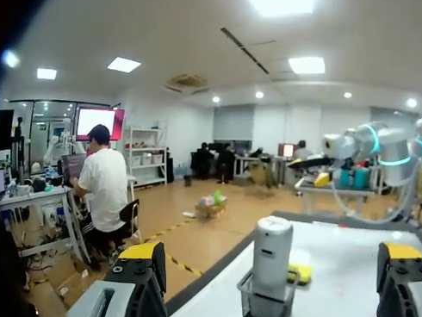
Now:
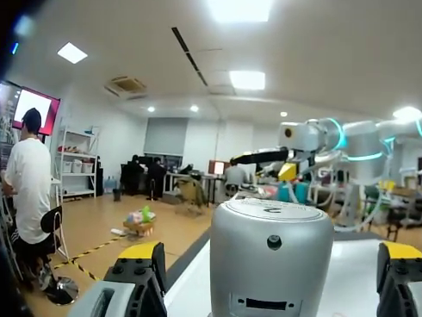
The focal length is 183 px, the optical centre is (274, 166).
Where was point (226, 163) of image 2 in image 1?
[295, 145]
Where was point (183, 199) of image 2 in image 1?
[254, 181]
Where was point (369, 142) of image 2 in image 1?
[398, 149]
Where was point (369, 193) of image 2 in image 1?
out of view
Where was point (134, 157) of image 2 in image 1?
[204, 144]
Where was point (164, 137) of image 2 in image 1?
[233, 123]
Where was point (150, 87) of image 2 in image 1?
[211, 80]
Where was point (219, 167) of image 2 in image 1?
[288, 149]
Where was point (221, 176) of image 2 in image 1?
[291, 158]
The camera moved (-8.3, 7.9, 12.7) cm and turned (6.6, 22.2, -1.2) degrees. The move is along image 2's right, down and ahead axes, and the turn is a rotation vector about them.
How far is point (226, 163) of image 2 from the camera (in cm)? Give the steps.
Match in image 1: (295, 145)
Lens distortion: small
With the camera's turn undone = (295, 145) rotated by (-6.6, -22.2, 1.2) degrees = (223, 166)
Shift in x = 223 - 226 = -3 px, too small to triangulate
Depth ≈ 473.4 cm
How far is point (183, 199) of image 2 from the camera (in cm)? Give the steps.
Match in image 1: (254, 181)
Lens distortion: too large to triangulate
Depth ≈ 358.4 cm
